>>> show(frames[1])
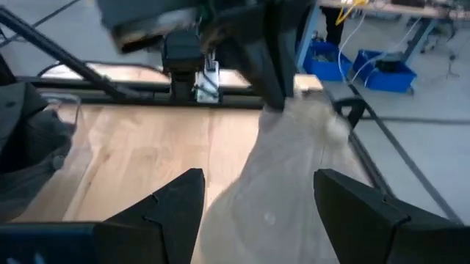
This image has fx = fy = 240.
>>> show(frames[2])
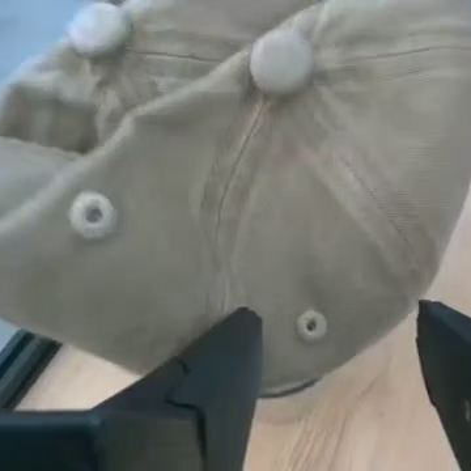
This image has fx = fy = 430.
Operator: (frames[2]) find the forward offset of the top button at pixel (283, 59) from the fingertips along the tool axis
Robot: 1.7 cm
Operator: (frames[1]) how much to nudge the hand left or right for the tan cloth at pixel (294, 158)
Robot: 2.4 cm to the right
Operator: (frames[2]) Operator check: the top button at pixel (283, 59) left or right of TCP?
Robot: left
